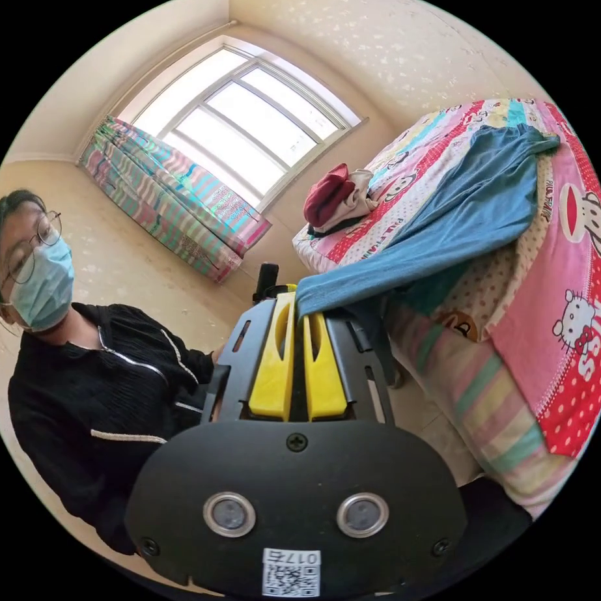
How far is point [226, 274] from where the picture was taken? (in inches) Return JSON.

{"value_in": 65.2}

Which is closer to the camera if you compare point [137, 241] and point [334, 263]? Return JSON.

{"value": "point [334, 263]"}

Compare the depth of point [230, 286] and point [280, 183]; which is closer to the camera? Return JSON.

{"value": "point [280, 183]"}

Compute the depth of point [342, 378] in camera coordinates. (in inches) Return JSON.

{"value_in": 2.7}

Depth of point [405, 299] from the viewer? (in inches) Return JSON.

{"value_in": 12.5}

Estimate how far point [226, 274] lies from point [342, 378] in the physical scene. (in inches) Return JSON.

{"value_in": 69.7}

